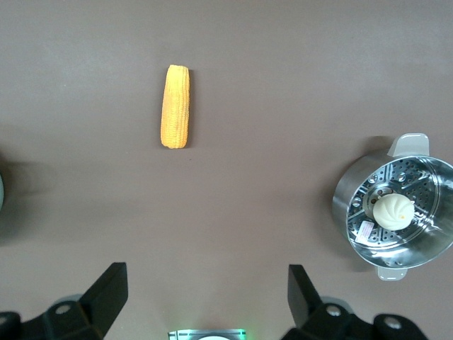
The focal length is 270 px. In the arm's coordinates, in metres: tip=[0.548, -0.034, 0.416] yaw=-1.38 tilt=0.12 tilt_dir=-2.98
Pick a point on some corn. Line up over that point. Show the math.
Corn: at (175, 105)
Spot straight below the gripper: (221, 152)
Error right in the picture ~ -0.084 m
Error up in the picture ~ 0.096 m
Picture right, in the arm's axes = (cos(yaw), sin(yaw)) = (cos(-1.38), sin(-1.38)) = (0.190, -0.982)
Picture up, in the arm's axes = (-sin(yaw), cos(yaw)) = (0.982, 0.190)
Move = error right * picture right + error up * picture up = -0.084 * (0.190, -0.982) + 0.096 * (0.982, 0.190) = (0.078, 0.101) m
New position = tip + move = (0.548, -0.034) + (0.078, 0.101) = (0.626, 0.067) m
Length of the move = sqrt(0.078**2 + 0.101**2) = 0.128 m
Lined up before the move (within 0.02 m)? 0.128 >= 0.02, so no
